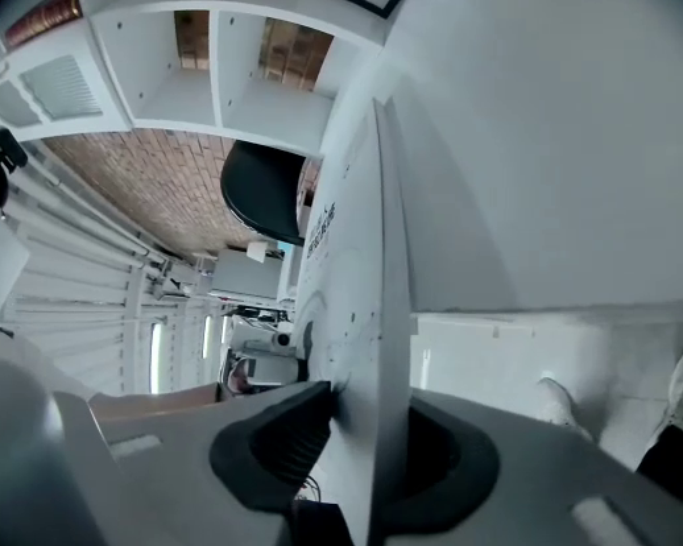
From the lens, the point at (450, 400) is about 7.5 cm away.
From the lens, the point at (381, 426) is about 7.2 cm away.
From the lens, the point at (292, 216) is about 47.0 cm away.
